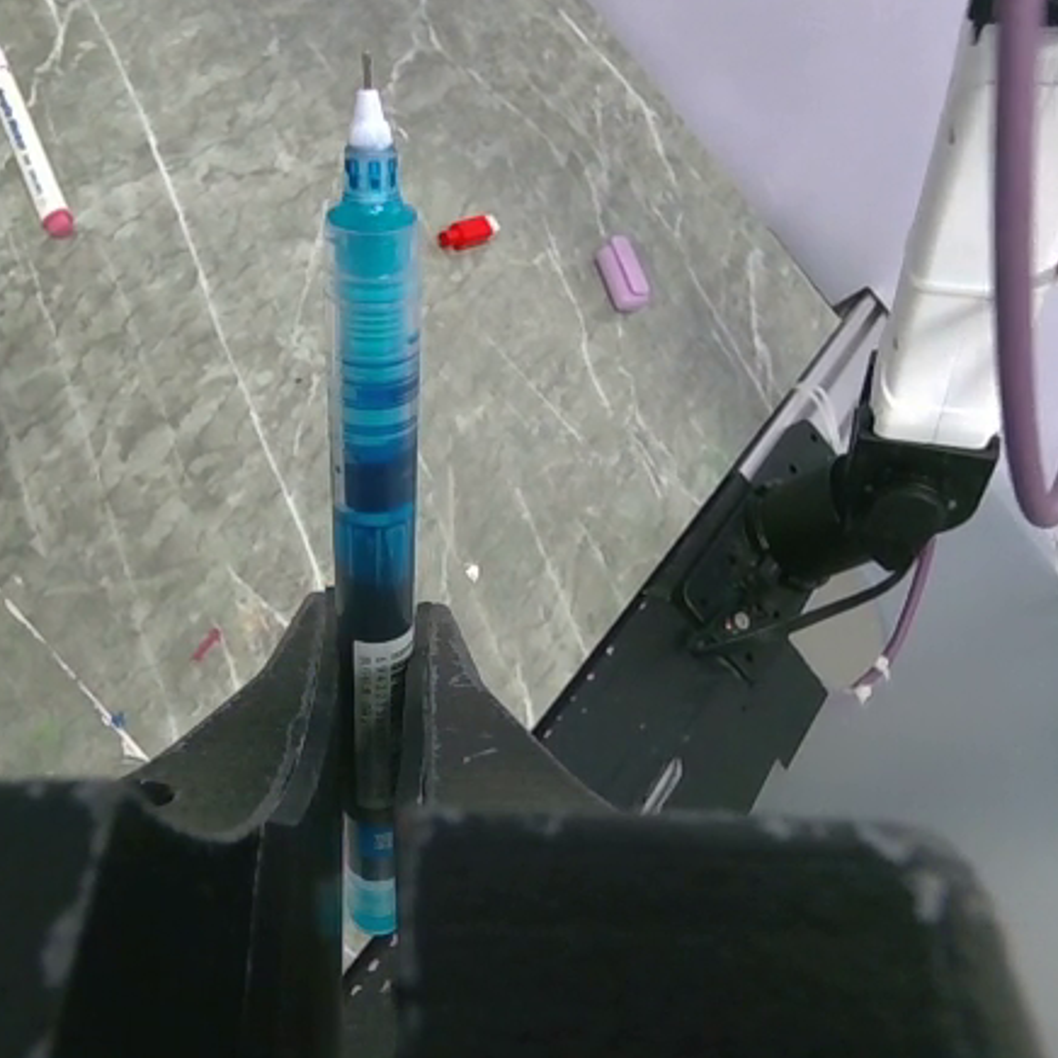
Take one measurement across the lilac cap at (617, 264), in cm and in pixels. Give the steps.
Actual span ≈ 4.7 cm
Opposite edges: (606, 240), (638, 308)
Span in pixels = √((638 - 606)² + (308 - 240)²) = 75 px
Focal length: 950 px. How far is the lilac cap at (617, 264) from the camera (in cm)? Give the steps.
Distance = focal length × actual span / span in pixels = 950 × 4.7 / 75 = 59.5 cm
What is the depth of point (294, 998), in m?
0.090
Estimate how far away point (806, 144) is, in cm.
71.7
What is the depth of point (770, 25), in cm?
68.6
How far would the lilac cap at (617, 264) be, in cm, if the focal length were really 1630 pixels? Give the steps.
Distance = focal length × actual span / span in pixels = 1630 × 4.7 / 75 = 102.1 cm
